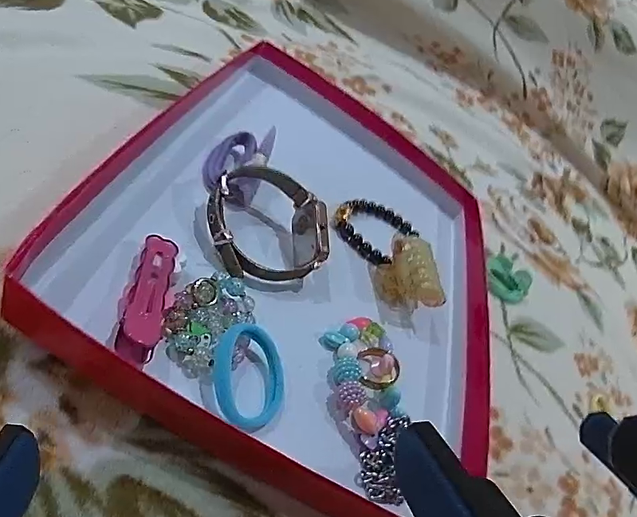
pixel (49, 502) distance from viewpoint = 12.3 centimetres.
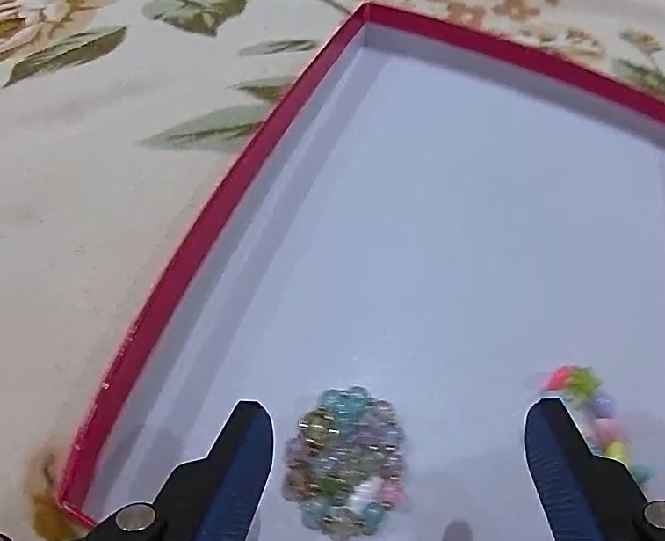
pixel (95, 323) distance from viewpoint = 20.0 centimetres.
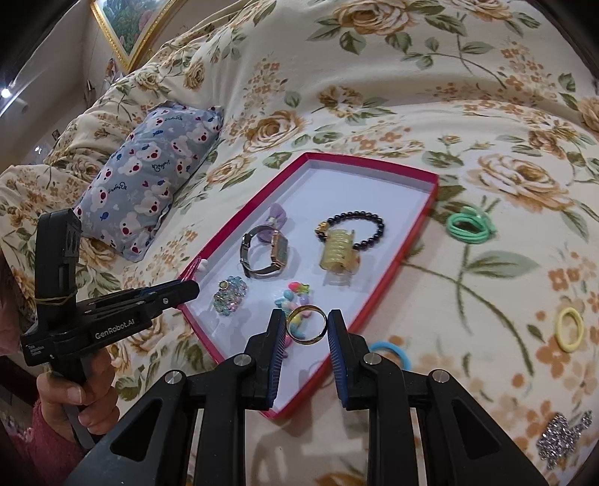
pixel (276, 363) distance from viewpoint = 8.5 centimetres.
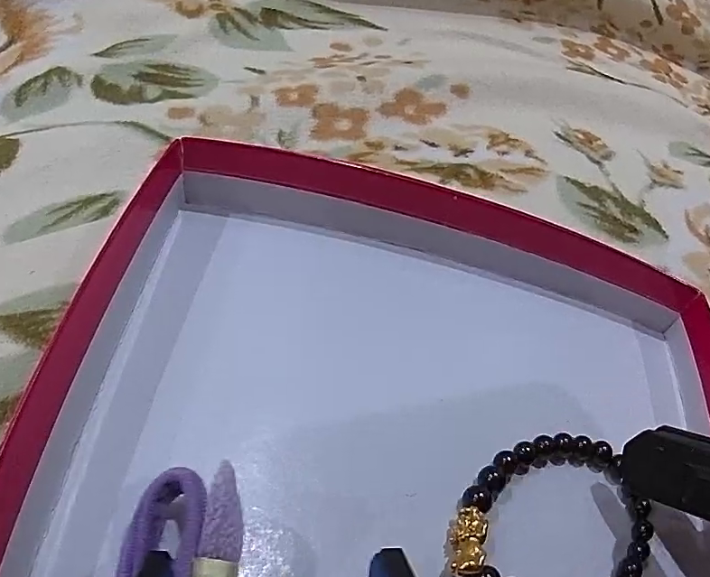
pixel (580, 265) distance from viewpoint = 20.2 centimetres.
